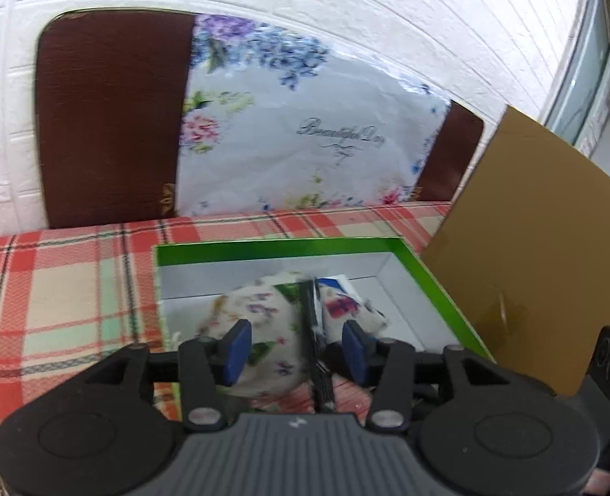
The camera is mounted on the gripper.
> is the point at (70, 339) behind the point at (322, 221) depth-wise
Reply YES or NO.
NO
> How far away from the viewer does the point at (225, 249) sit (centimeters)? No need to be exact.
25 cm
> What's the camera's distance to the point at (387, 35) (centimeters)? No need to be exact.
37 cm
> Determine whether the point at (309, 247) is positioned at a distance of less than 40 cm from the camera. Reply YES or NO.
YES
> Tell me the distance from the viewpoint to the point at (362, 134). (Unit: centimeters) No need to be exact.
44 cm
> In this photo, does the point at (345, 90) lie less than 50 cm from the point the shot was taken from? Reply YES or NO.
YES
